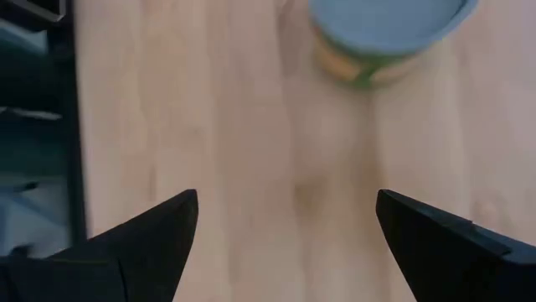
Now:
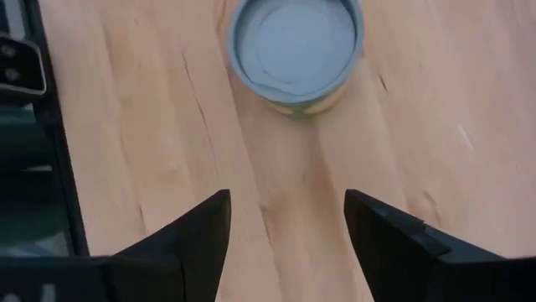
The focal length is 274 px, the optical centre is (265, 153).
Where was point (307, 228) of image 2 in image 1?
[346, 218]
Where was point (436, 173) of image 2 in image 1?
[514, 175]
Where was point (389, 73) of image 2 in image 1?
[475, 48]
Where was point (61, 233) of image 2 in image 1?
[59, 185]
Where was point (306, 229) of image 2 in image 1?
[344, 219]
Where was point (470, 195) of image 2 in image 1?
out of view
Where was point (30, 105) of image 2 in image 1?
[44, 32]
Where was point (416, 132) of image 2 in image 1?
[497, 123]
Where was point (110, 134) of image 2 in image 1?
[129, 80]
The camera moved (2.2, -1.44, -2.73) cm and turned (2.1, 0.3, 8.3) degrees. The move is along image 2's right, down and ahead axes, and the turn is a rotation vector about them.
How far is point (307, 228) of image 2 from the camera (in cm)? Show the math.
Match in image 1: (346, 218)
Lens distortion: small
With the camera's turn undone = (346, 218) rotated by (-2.1, -0.3, -8.3) degrees = (354, 216)
Shift in x = 354 - 307 = 47 px
Pixels from centre = 354 - 265 = 89 px
Depth = (focal length × move right - pixels from centre × move ahead) / shift = (274 × 2.2 - 89 × (-2.73)) / 47 = (602.8 - (-242.97)) / 47 = 845.77 / 47 = 18.0 cm
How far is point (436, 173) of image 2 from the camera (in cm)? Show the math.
Match in image 1: (514, 175)
Lens distortion: small
With the camera's turn undone = (514, 175) rotated by (-2.1, -0.3, -8.3) degrees = (513, 149)
Shift in x = 513 - 436 = 77 px
Pixels from centre = 513 - 265 = 248 px
Depth = (focal length × move right - pixels from centre × move ahead) / shift = (274 × 2.2 - 248 × (-2.73)) / 77 = (602.8 - (-677.04)) / 77 = 1279.84 / 77 = 16.6 cm
